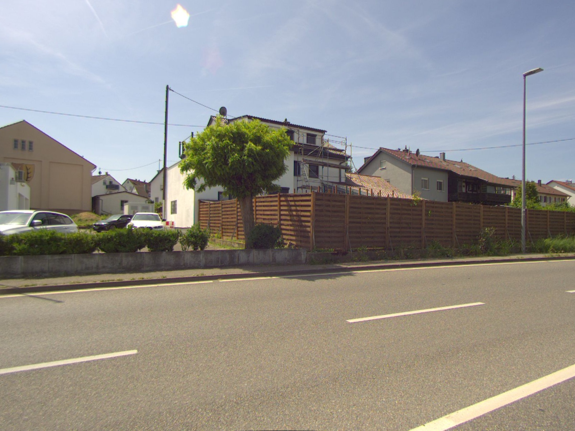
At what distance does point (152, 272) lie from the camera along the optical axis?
8.15 meters

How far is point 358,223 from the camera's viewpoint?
1222 cm

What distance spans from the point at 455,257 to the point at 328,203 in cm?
496

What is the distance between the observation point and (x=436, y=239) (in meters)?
14.1

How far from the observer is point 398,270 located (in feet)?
33.0

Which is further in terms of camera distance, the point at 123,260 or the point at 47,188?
the point at 47,188

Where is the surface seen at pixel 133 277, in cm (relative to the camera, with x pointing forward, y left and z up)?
(758, 333, -128)

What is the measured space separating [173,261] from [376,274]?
17.5 ft

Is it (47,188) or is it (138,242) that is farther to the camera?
(47,188)

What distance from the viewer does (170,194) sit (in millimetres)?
24884

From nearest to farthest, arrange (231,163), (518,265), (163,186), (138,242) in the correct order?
(138,242)
(231,163)
(518,265)
(163,186)

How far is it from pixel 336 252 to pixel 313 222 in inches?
46.8

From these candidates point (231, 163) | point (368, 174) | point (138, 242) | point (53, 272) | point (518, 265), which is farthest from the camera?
point (368, 174)

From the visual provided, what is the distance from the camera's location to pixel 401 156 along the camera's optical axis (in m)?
40.3

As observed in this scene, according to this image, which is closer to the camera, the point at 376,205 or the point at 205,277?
the point at 205,277

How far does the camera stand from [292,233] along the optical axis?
12016 millimetres

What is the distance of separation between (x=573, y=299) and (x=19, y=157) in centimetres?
5498

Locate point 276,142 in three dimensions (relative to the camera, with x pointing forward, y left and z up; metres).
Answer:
(10.90, 0.33, 2.16)

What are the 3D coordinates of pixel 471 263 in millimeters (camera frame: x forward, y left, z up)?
(11824, -6137, -1539)

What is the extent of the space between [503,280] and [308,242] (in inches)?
211

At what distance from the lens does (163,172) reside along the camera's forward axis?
26.6m

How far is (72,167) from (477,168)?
5494cm

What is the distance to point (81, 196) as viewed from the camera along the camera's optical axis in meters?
48.3
